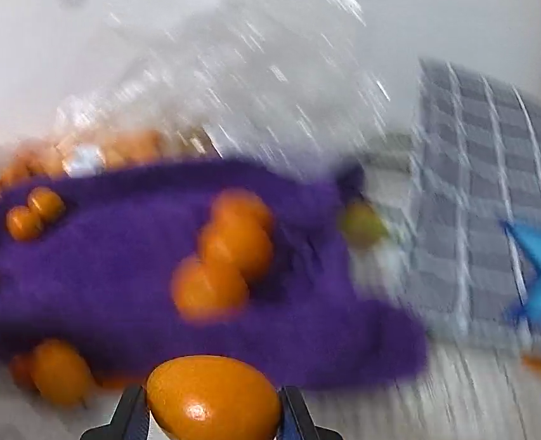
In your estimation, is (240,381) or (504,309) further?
(504,309)

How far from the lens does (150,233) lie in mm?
307

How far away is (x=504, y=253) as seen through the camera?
0.230 m

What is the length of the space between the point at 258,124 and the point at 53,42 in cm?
33.7

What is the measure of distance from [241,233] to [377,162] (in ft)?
0.681

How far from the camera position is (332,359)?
169mm

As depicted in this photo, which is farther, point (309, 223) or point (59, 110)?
point (59, 110)

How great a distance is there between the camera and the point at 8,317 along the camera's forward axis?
182mm

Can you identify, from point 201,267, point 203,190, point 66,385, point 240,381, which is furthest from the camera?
point 203,190

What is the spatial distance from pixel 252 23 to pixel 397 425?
0.429 meters

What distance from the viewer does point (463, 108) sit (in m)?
0.338

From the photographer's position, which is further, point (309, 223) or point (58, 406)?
point (309, 223)

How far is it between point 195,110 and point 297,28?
165 mm

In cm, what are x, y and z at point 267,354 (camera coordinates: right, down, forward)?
(-0.1, 6.2, 17.3)

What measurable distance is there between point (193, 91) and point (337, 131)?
0.615 feet

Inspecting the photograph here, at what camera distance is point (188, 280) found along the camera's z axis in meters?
0.204

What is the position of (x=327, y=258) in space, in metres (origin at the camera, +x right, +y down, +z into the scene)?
(0.032, 0.021, 0.218)

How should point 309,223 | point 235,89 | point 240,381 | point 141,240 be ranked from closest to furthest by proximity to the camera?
1. point 240,381
2. point 309,223
3. point 141,240
4. point 235,89

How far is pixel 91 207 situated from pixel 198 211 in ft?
0.394

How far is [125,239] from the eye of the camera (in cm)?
30.5

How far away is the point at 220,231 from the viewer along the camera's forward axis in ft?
0.785

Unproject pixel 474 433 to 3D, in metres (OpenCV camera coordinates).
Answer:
(0.102, 0.093, 0.147)

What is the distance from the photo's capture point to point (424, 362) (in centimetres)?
17.9
